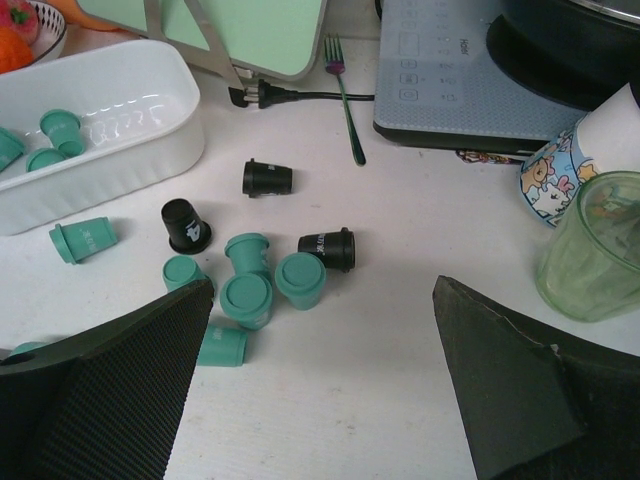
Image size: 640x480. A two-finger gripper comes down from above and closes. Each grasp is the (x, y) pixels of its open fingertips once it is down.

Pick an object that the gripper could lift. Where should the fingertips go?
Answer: [[242, 206], [294, 171]]

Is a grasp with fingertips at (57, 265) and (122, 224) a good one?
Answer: Yes

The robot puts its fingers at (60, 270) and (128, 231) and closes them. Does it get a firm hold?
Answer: Yes

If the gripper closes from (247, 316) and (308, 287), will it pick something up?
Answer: No

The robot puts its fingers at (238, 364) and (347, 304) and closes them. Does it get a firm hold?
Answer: No

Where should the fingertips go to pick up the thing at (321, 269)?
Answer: [[266, 274], [290, 330]]

